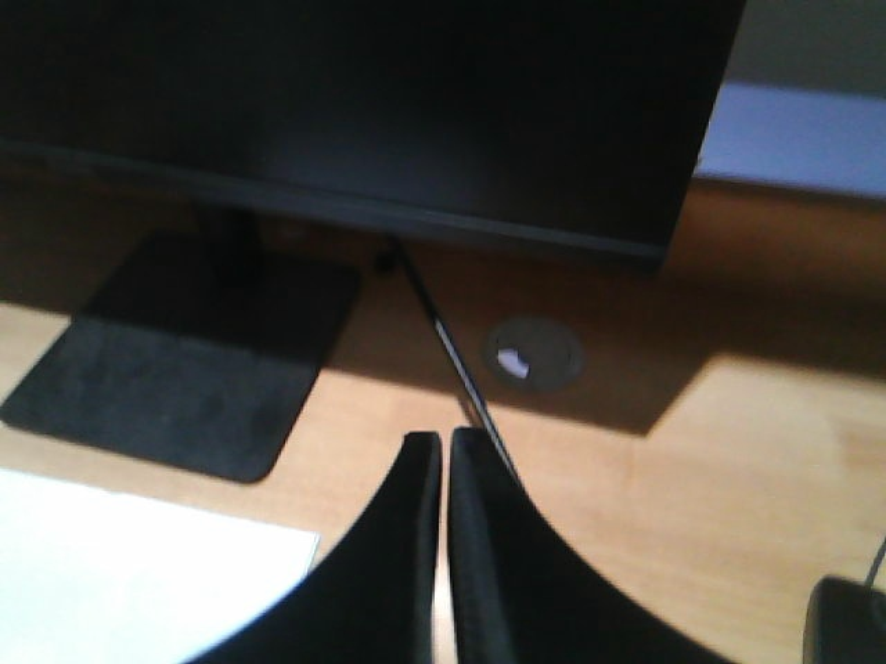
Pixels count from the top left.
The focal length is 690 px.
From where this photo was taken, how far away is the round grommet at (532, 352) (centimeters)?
46.6
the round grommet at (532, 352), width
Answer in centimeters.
6.8
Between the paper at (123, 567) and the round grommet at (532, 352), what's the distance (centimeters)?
27.0
